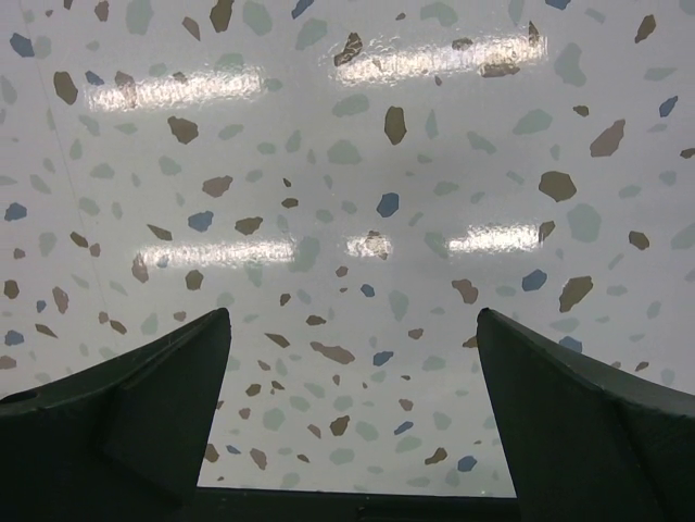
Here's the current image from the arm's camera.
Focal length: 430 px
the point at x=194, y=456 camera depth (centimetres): 11.6
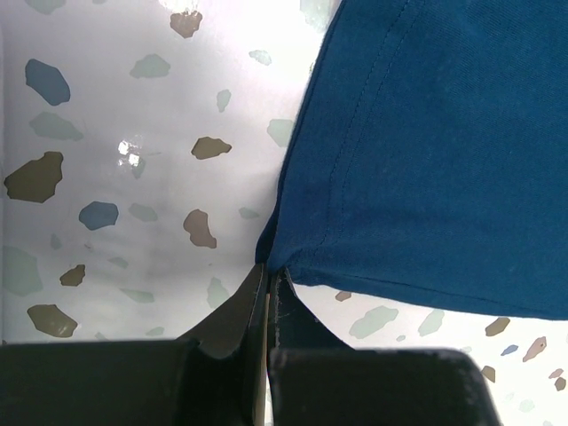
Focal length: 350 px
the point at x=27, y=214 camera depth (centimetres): 13.5
